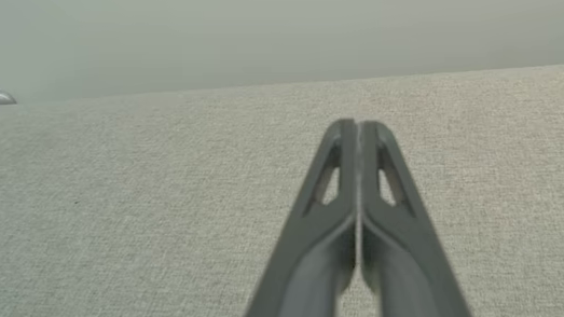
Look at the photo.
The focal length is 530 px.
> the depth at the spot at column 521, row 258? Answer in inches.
It's roughly 10.2 inches from the lens.
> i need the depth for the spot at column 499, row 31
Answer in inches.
23.6 inches from the camera.
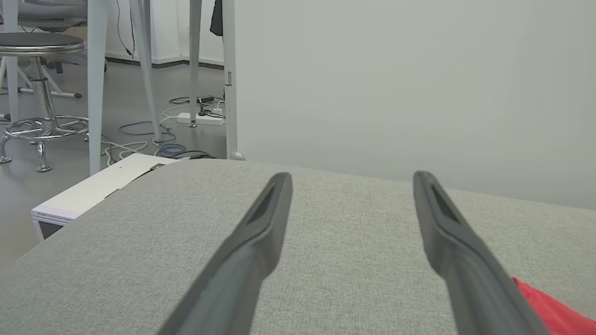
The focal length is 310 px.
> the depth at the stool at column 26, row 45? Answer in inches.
It's roughly 42.4 inches from the lens.
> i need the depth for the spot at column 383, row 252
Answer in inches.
13.5 inches from the camera.
